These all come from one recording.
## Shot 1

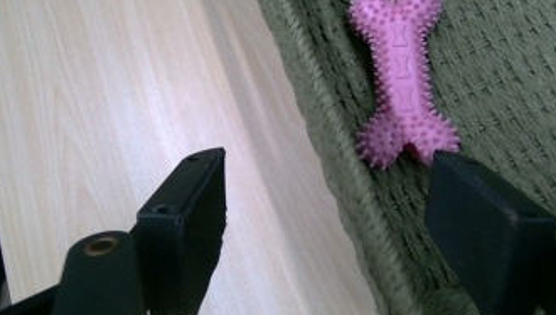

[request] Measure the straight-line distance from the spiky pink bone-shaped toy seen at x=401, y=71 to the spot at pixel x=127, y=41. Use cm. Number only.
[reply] 21.0
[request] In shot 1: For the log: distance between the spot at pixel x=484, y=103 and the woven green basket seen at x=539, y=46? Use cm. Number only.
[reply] 5.5
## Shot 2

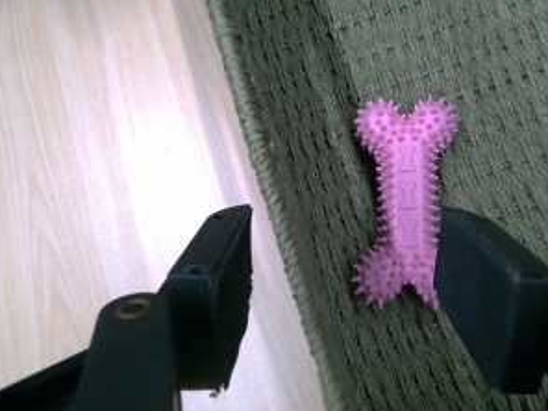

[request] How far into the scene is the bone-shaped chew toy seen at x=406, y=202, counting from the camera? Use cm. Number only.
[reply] 21.1
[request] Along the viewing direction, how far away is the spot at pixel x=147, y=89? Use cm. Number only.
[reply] 29.4
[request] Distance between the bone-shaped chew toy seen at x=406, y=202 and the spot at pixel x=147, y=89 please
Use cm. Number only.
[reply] 19.8
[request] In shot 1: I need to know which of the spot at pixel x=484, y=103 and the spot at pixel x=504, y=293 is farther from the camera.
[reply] spot at pixel x=484, y=103
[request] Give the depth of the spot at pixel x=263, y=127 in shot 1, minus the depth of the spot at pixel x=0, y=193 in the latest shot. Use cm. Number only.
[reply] -4.6
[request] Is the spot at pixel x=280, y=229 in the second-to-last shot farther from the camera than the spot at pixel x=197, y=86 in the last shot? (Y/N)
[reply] N
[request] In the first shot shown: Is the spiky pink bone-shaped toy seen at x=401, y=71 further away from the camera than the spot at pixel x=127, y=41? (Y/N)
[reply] N
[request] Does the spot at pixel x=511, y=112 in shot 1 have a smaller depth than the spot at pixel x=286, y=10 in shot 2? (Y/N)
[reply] Y
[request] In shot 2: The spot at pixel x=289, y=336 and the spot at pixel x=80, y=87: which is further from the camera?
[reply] spot at pixel x=80, y=87
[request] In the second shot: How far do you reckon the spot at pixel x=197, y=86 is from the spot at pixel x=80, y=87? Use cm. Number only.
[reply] 9.0
